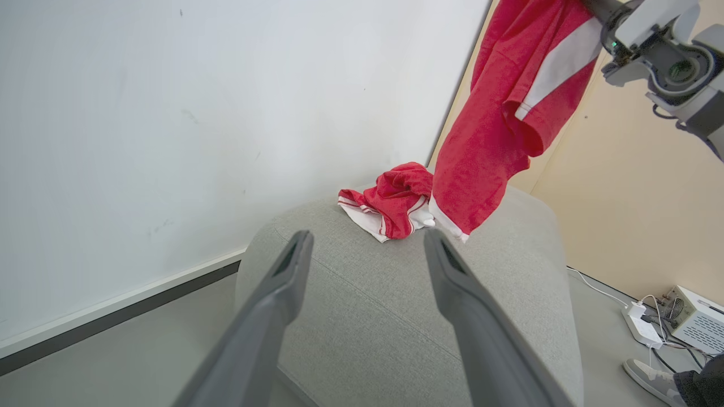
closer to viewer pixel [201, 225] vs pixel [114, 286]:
pixel [114, 286]
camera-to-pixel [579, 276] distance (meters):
1.417
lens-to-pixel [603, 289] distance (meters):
1.350
